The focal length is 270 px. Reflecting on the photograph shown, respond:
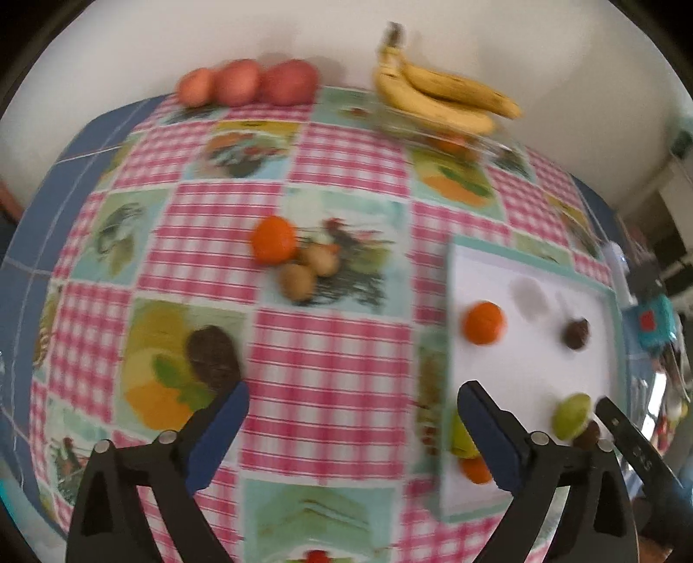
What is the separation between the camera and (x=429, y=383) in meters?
0.194

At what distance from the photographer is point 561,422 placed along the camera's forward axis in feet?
0.569

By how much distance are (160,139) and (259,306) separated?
29.7 centimetres

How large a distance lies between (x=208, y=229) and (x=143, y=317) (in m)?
0.097

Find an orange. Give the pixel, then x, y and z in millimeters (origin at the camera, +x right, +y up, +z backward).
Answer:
[474,470], at (90, -121, -152)

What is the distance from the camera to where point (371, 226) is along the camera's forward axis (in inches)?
9.08

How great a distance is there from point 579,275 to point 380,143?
0.287m

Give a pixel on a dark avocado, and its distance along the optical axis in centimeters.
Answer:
[212,357], 15.1 centimeters

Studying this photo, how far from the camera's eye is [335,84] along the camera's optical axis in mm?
320

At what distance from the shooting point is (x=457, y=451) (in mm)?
151

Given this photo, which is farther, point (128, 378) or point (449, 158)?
point (449, 158)

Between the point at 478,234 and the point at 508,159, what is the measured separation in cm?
21.6

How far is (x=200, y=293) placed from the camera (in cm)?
19.0

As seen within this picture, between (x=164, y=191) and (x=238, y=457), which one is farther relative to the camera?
(x=164, y=191)

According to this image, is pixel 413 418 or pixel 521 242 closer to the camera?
pixel 413 418

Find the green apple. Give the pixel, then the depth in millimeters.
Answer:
(460,437), 149 millimeters

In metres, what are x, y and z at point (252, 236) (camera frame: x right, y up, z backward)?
(-0.073, 0.051, -0.184)

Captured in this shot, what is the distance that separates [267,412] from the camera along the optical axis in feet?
0.558

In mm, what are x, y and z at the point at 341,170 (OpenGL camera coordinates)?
(-10, 135, -244)

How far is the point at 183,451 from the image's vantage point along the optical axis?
59 millimetres
